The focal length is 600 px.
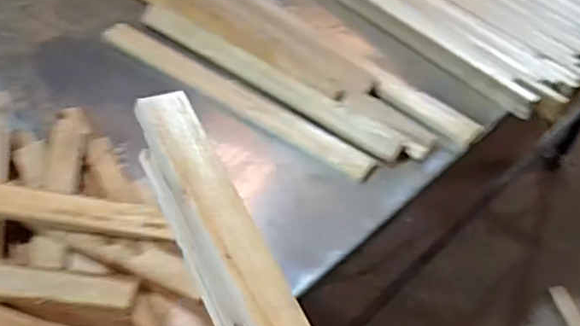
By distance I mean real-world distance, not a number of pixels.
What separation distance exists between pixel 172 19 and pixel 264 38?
0.154 meters

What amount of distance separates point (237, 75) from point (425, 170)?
1.047 feet

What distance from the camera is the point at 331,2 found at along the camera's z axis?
105.5 centimetres

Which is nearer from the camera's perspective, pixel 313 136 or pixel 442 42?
pixel 313 136

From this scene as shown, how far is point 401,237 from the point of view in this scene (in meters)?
1.451

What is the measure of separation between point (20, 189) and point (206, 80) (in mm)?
347

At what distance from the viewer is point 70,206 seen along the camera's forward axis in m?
0.673

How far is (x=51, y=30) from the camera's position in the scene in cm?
98.8

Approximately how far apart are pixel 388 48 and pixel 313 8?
152 mm

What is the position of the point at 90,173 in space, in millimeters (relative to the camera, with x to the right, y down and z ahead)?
(-257, 14, 775)

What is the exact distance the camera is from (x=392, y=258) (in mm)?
1427

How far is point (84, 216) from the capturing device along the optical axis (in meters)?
0.668

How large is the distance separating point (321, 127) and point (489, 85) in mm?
275

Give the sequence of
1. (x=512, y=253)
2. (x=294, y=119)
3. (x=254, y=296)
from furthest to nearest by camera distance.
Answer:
(x=512, y=253), (x=294, y=119), (x=254, y=296)

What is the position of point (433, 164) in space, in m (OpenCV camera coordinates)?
(0.206, 0.002, 0.849)

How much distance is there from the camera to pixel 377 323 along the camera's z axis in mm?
1326

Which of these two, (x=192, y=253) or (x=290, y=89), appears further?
(x=290, y=89)

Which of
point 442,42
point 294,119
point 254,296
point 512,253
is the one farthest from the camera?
point 512,253

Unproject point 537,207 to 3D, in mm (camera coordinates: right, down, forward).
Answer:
(637, 115, 1510)

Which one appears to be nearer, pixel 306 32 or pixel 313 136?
pixel 313 136

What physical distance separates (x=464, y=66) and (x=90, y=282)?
2.155 ft

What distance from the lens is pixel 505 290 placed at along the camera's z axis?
1.455 metres

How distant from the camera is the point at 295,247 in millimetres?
761
